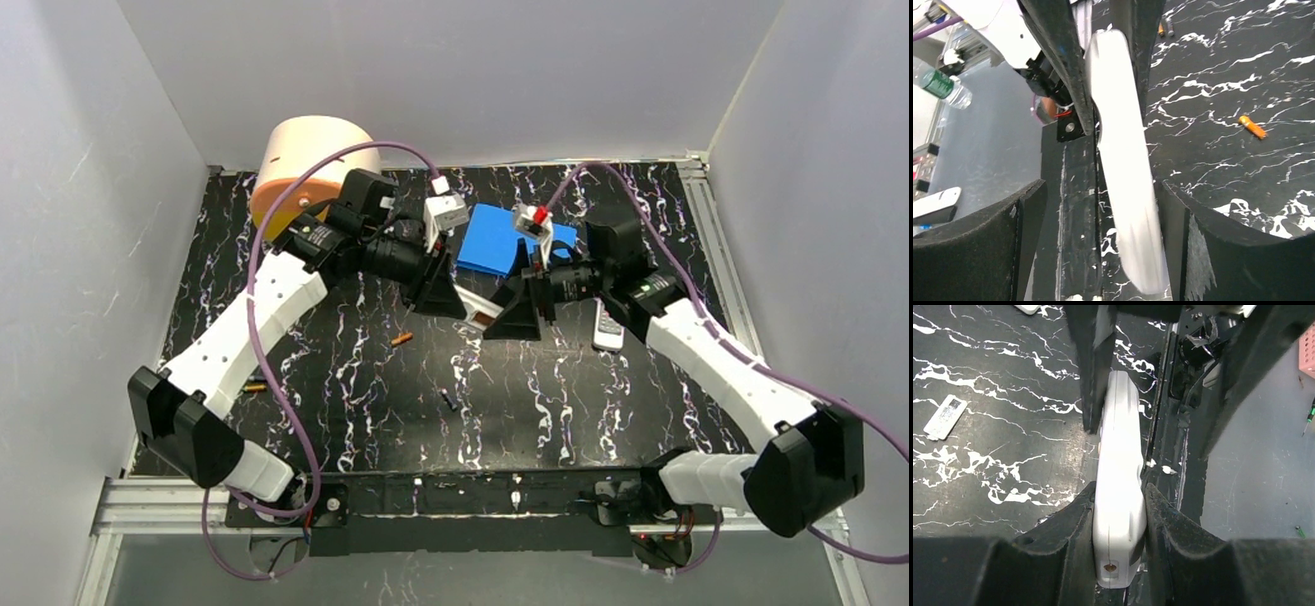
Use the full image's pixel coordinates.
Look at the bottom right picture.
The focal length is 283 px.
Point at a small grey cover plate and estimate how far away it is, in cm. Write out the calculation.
Pixel: (945, 415)
Edge pixels: (930, 439), (959, 398)
Size in the image = sqrt((959 - 930)^2 + (439 - 398)^2) = 50 px
Real size: about 6.0 cm
Depth = focal length * real size / size in the image = 283 * 6.0 / 50 = 34.0 cm
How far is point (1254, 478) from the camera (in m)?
0.58
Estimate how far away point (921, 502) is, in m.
0.32
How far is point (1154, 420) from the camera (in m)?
0.48
